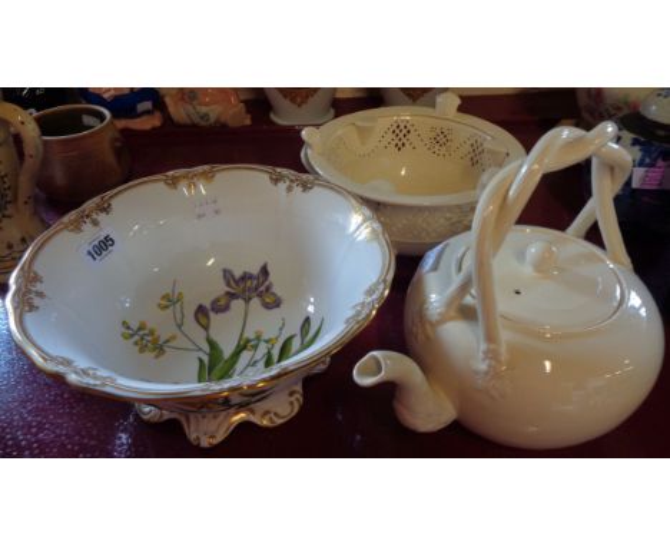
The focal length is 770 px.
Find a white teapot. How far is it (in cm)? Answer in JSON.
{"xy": [528, 314], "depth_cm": 47.9}
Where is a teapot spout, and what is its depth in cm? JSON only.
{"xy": [407, 390], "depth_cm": 50.4}
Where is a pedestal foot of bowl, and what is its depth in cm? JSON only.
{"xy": [229, 417], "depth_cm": 54.1}
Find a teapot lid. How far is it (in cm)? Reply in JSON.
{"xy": [553, 281], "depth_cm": 49.9}
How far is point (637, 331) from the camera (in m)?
0.48
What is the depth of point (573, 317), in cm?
47.8
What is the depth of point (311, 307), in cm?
59.6
